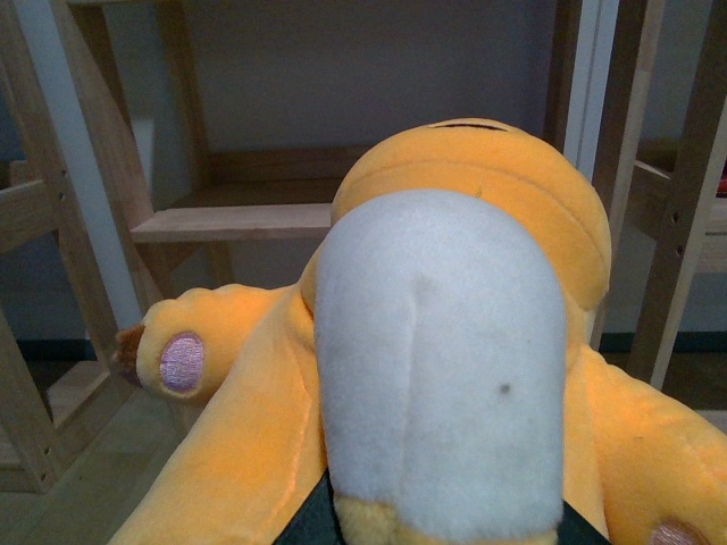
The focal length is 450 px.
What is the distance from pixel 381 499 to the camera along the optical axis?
0.210ft

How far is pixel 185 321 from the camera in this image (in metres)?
0.155

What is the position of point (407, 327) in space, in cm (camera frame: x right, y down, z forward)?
(0.6, 0.7, 6.6)

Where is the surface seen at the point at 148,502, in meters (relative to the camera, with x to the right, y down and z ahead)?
(-0.047, 0.049, 0.098)

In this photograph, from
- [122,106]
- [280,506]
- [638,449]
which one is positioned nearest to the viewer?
[280,506]

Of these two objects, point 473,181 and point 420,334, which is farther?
point 473,181

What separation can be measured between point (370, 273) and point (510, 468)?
0.113 ft

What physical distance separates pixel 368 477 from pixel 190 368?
10.4 cm

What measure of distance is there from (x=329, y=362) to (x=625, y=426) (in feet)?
0.328

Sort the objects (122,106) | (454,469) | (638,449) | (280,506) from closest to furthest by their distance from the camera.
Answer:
(454,469) → (280,506) → (638,449) → (122,106)

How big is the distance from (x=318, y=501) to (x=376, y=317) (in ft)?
0.095

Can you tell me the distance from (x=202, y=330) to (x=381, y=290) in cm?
10.2

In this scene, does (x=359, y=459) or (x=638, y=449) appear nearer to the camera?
(x=359, y=459)

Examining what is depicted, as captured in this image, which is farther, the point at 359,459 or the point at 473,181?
the point at 473,181

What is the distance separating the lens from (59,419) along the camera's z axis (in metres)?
0.874

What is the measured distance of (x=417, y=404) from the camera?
64 millimetres

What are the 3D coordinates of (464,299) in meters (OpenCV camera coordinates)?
(0.015, 0.003, 0.067)

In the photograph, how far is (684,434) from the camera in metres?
0.121

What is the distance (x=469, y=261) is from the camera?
0.229 feet

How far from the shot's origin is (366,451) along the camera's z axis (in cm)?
6.7

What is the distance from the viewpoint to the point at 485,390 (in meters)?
0.063

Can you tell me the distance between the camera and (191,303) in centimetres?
15.9

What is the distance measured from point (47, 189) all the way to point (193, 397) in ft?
2.588
